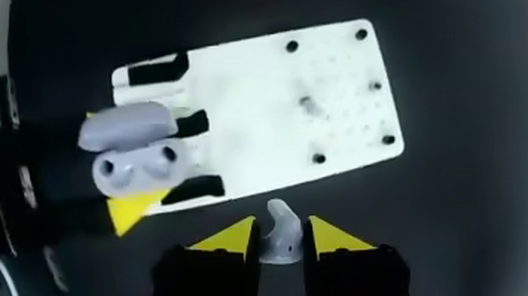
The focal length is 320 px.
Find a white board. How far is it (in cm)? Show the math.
Location: (307, 113)
Edges: (241, 42), (274, 189)
Span in pixels = sqrt((274 - 241)**2 + (189 - 42)**2) = 151 px
Real span ~ 15.7 cm
Distance from the camera = focal length * real span / span in pixels = 320 * 15.7 / 151 = 33.3 cm
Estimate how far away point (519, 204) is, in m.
0.364
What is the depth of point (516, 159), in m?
0.371
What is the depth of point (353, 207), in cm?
32.8
